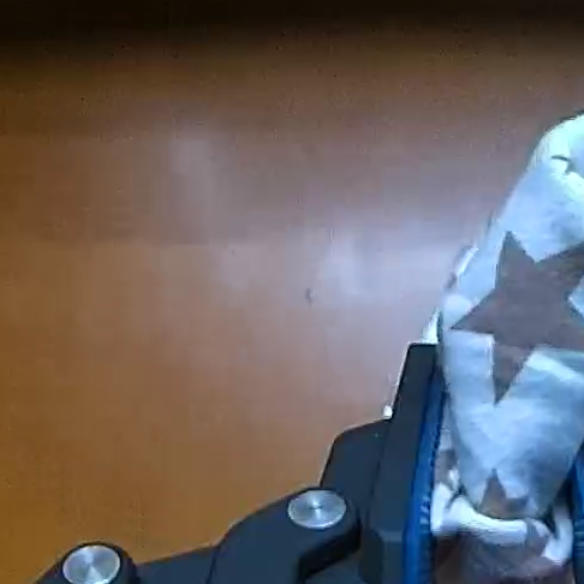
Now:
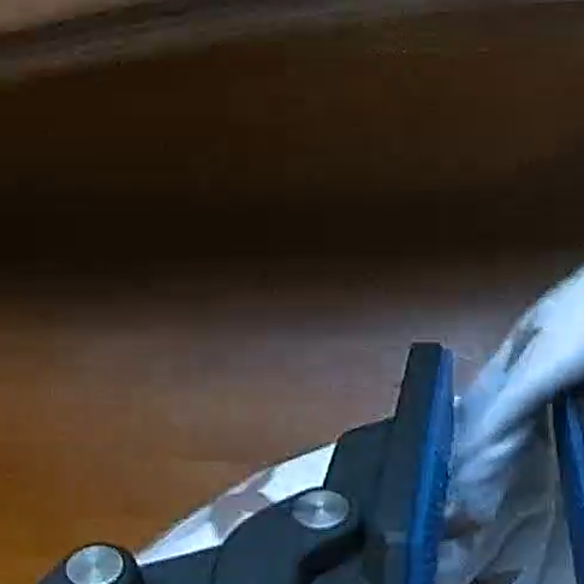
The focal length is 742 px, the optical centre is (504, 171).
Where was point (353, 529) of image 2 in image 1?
on the gripper
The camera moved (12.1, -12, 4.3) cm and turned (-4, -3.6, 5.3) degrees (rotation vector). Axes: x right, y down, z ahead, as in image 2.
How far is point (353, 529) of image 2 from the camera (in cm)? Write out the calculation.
Same point in image 1: it moves with the camera, so can't triangulate
Estimated depth ~ 7.1 cm
